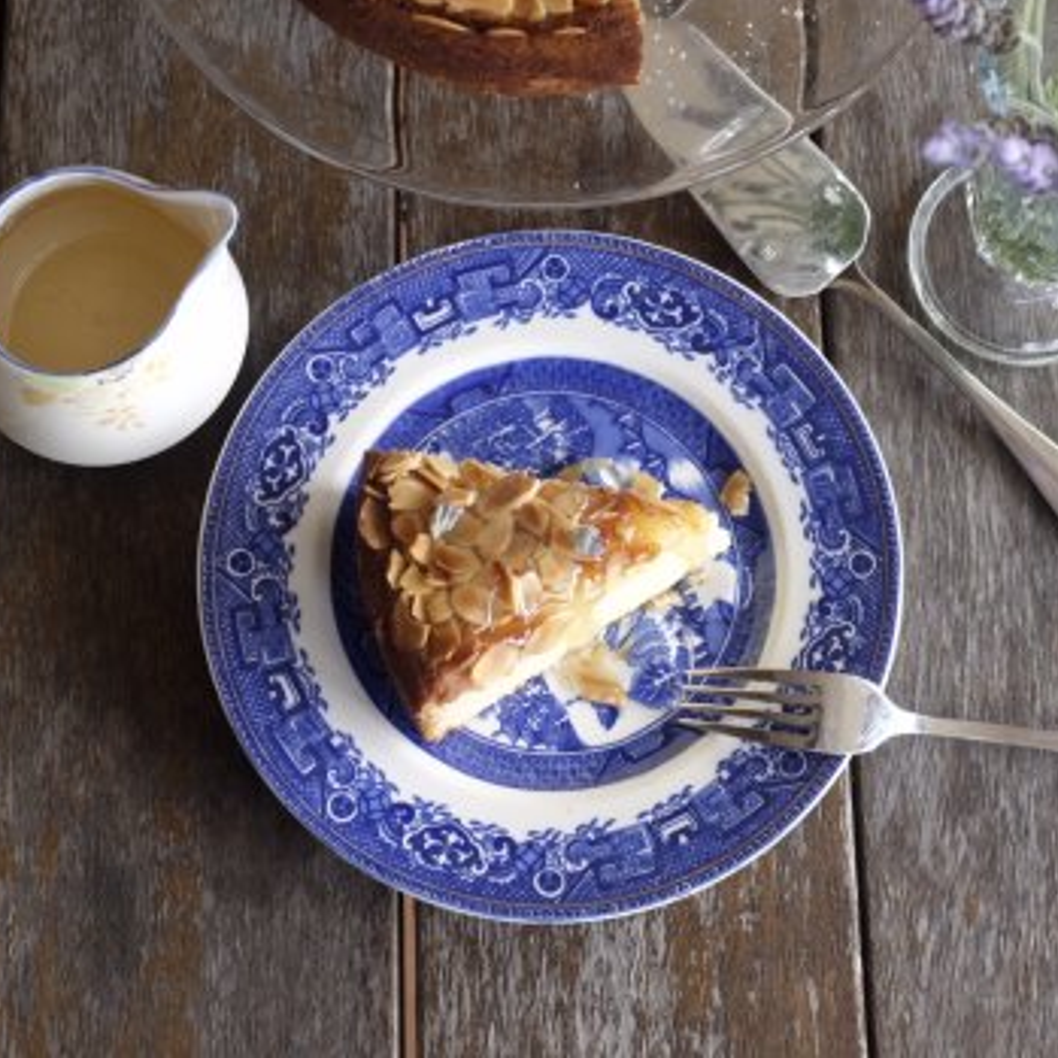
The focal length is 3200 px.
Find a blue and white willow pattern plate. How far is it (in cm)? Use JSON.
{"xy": [544, 407], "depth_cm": 95.5}
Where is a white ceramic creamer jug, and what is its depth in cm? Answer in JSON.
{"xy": [86, 316], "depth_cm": 92.8}
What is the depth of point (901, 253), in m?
0.989
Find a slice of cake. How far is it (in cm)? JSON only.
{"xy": [507, 571], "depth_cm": 91.2}
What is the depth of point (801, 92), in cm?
94.0
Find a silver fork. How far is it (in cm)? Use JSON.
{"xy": [874, 723], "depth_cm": 91.7}
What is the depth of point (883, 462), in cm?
94.9
